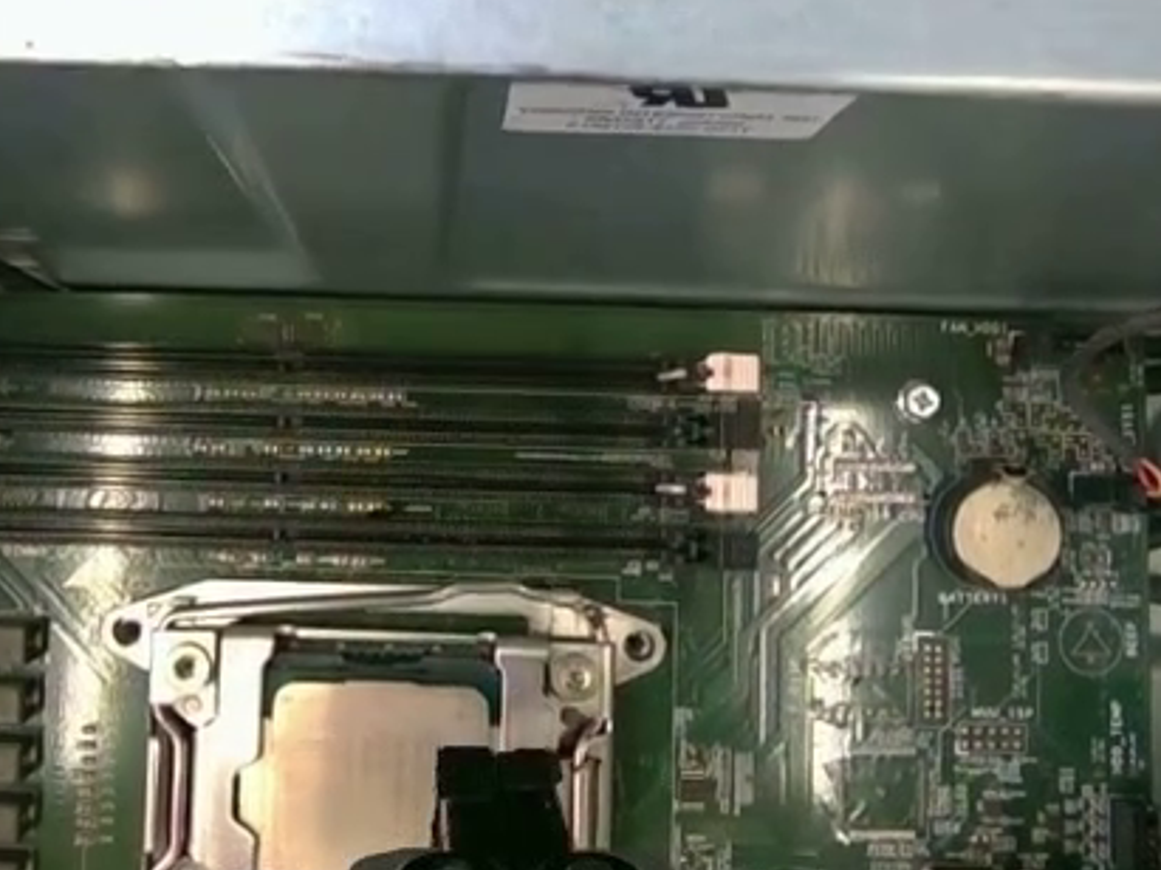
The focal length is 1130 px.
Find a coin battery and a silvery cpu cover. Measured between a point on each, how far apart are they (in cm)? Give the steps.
Coin battery: pixel (1001, 521), depth ≈ 20.2 cm
Silvery cpu cover: pixel (185, 764), depth ≈ 19.9 cm
Offset across the image ≈ 15.3 cm
Depth offset = 20.2 - 19.9 = 0.3 cm
Distance = √(offset across the image² + depth offset²) = √(15.3² + 0.3²) = 15.3 cm
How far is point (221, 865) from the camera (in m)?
0.20
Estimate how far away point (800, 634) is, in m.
0.21
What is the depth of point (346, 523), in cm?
20.5
